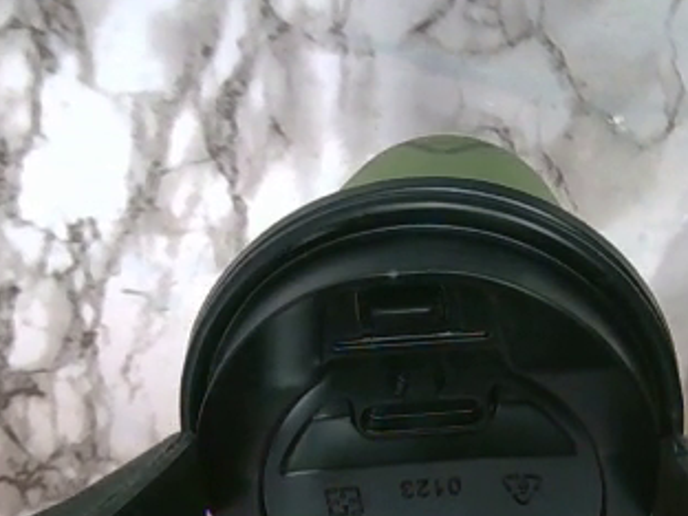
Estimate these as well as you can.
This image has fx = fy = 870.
- Which lies at a shorter distance from the camera: the spot at pixel (197, 31) or the spot at pixel (611, 453)? Reply in plain English.
- Closer: the spot at pixel (611, 453)
- I'm trying to tell which is farther from the camera, the spot at pixel (492, 382) or the spot at pixel (382, 113). Reply in plain English.
- The spot at pixel (382, 113) is further away.
- Say the depth of the spot at pixel (234, 31). Measure in cm. Reply in plain English.
- It's roughly 32.7 centimetres from the lens.
- What's the depth of the spot at pixel (435, 305) in this frame, in cm? Reply in plain English.
- It's 13.1 centimetres away.
- Need depth of the spot at pixel (190, 411) from the camera. Measure in cm. Reply in plain English.
- 14.4 centimetres.
- How far off is the spot at pixel (190, 411) from the spot at pixel (234, 31), in cm? Reply in plain English.
- It's about 21.1 centimetres.
